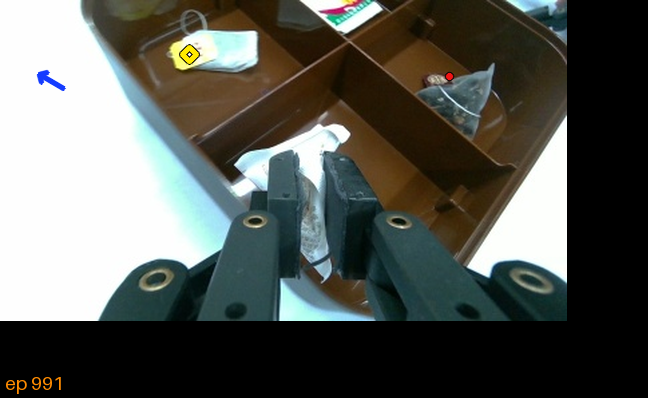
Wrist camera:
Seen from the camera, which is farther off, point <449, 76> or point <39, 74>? Point <449, 76>, it's more distant.
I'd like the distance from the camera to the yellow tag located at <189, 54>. About 22.4 centimeters.
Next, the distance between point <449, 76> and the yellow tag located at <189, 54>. Roughly 22.6 centimeters.
